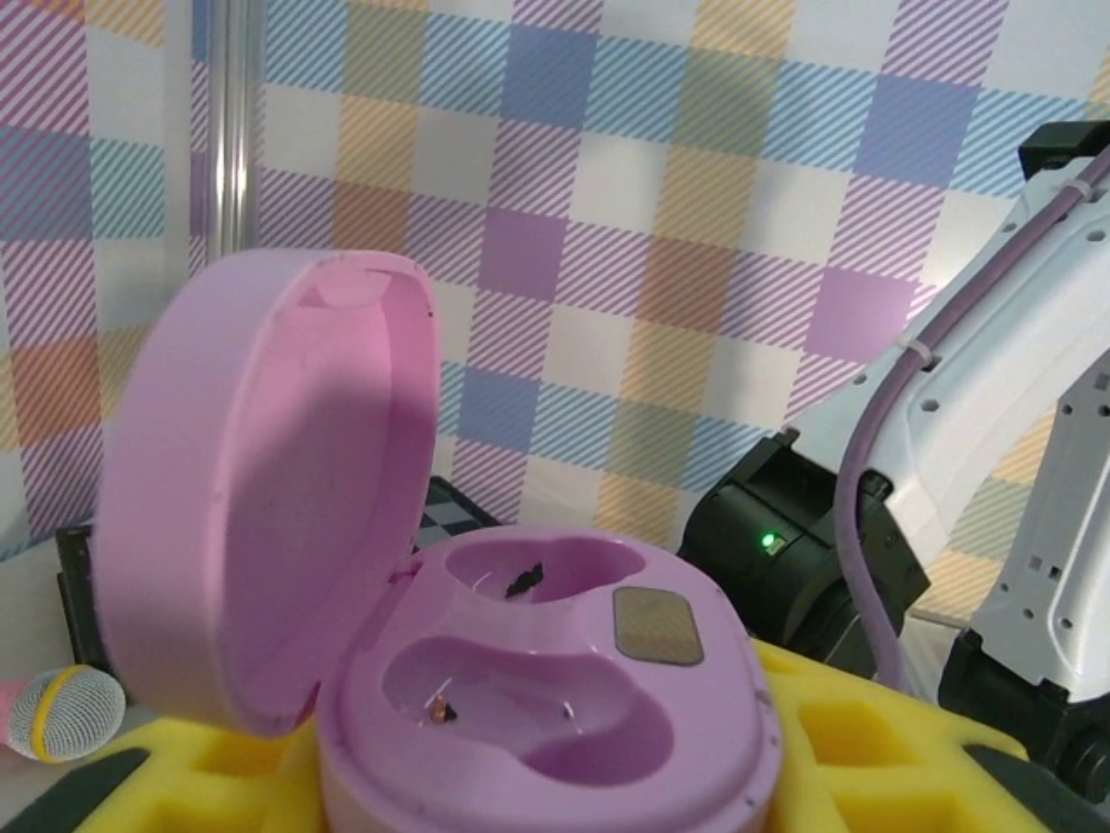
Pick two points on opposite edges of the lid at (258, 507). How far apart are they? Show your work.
Real size ~ 3.8 cm
Endpoints: (219, 724), (306, 253)
Apparent size = sqrt((306 - 219)**2 + (724 - 253)**2) = 479 px
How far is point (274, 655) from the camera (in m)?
0.067
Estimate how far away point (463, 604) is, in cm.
7.3
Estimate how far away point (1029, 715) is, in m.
0.379
